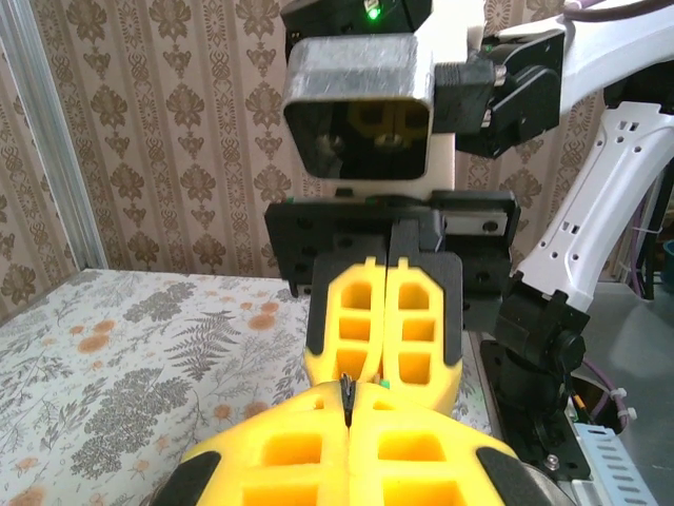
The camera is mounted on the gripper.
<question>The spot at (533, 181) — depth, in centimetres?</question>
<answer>The spot at (533, 181) sits about 67.5 centimetres away.</answer>
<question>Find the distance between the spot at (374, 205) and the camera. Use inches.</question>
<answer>The spot at (374, 205) sits about 6.5 inches away.</answer>
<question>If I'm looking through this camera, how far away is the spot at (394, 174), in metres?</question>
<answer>I'd estimate 0.143 metres.</answer>
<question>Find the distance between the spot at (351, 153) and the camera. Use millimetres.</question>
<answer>The camera is 134 millimetres from the spot at (351, 153).</answer>
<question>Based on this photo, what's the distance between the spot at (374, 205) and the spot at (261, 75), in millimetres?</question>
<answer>577 millimetres or so.</answer>
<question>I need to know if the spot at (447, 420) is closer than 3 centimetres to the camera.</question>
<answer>nope</answer>
